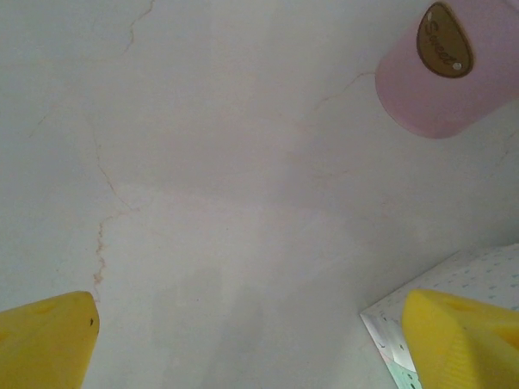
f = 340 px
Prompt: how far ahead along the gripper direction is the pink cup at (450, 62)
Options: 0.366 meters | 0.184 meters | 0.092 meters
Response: 0.184 meters

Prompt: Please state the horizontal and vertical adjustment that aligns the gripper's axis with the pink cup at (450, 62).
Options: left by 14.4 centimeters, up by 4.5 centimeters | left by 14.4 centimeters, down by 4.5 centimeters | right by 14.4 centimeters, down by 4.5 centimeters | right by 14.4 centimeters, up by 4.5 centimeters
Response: right by 14.4 centimeters, up by 4.5 centimeters

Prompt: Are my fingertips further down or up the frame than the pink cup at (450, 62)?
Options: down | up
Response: down

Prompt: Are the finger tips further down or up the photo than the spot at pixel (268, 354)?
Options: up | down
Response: up

